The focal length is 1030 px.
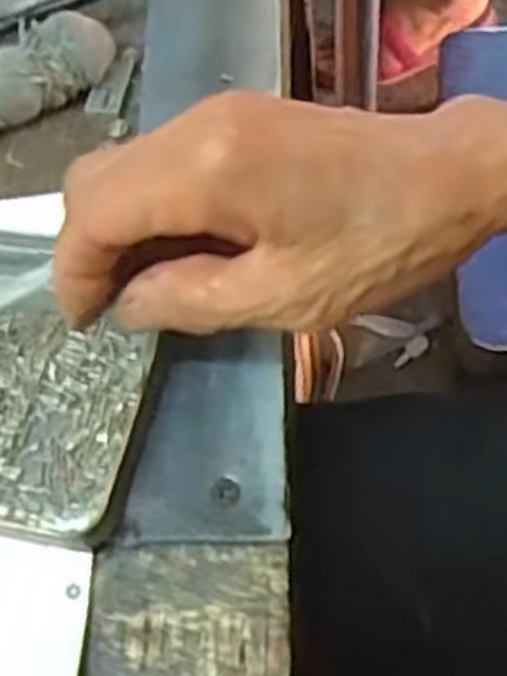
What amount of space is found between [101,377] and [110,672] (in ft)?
0.273

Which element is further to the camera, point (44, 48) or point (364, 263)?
point (44, 48)

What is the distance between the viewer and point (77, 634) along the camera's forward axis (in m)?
0.284

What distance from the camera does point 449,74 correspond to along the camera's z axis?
1.144 meters

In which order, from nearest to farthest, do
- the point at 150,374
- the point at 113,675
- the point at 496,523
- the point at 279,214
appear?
the point at 279,214 < the point at 113,675 < the point at 150,374 < the point at 496,523

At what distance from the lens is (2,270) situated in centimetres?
34.4

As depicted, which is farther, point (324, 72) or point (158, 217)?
point (324, 72)

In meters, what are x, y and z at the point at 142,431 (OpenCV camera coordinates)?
(-0.033, 0.027, 0.305)

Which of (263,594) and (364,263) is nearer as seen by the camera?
(364,263)

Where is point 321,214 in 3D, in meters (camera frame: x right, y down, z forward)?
(0.016, -0.030, 0.249)

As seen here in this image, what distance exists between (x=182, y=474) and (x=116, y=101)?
0.509ft

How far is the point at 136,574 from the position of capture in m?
0.292

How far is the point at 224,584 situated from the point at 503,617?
0.391 ft

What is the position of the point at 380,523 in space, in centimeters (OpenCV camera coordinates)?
(4.3, 6.2, 35.8)

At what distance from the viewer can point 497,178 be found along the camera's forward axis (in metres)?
0.255

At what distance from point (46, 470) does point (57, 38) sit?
0.163 metres

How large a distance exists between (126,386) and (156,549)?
0.049 meters

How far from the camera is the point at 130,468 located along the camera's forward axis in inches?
11.84

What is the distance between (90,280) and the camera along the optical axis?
0.276 meters

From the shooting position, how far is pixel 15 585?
291 mm

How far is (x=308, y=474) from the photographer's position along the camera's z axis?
1.176ft

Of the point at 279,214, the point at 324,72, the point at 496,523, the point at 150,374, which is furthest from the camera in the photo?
the point at 324,72

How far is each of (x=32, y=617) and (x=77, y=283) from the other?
0.092 meters
